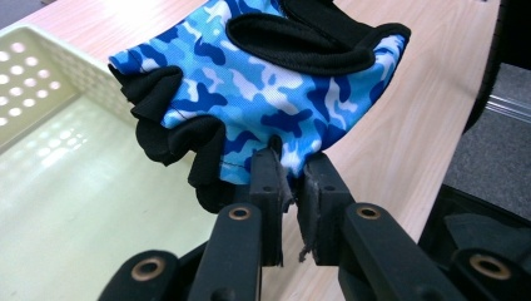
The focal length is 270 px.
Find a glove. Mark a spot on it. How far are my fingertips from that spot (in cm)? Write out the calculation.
Where the fingertips would meet: at (288, 168), depth ≈ 11.4 cm
Glove: at (266, 69), depth ≈ 8.6 cm
Ahead = object depth - fingertip depth = 8.6 - 11.4 = -2.8 cm
Right of the fingertips ≈ -0.9 cm
Down from the fingertips ≈ -3.3 cm
Total distance = √(ahead² + right² + down²) = √((-2.8)² + (-0.9)² + (-3.3)²) = 4.4 cm
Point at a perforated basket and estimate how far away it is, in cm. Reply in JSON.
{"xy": [98, 206], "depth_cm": 23.6}
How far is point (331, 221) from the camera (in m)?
0.073
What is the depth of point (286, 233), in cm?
21.6
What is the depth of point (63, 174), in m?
0.254
